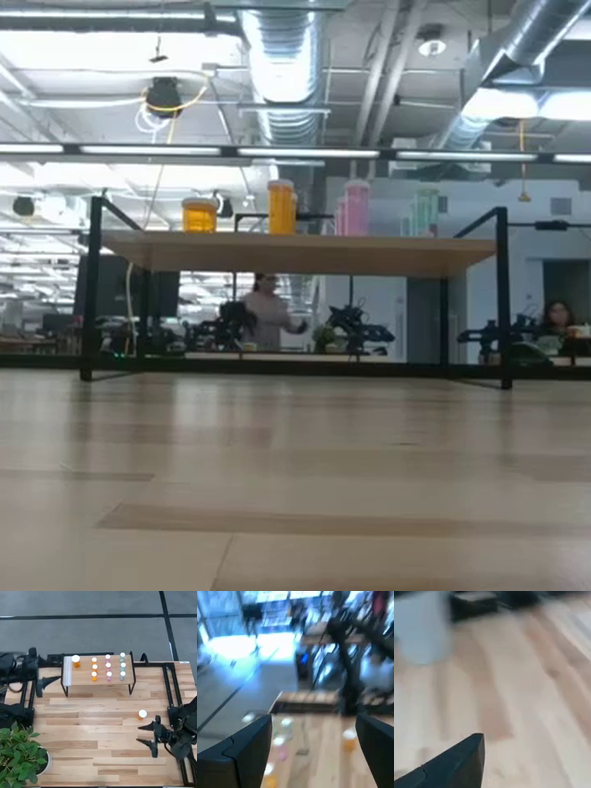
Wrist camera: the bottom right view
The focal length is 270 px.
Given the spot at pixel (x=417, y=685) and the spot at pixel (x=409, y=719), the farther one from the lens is the spot at pixel (x=417, y=685).
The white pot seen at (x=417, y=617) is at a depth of 19.7 inches.
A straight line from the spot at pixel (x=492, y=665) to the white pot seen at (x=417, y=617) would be 6.3 inches long.
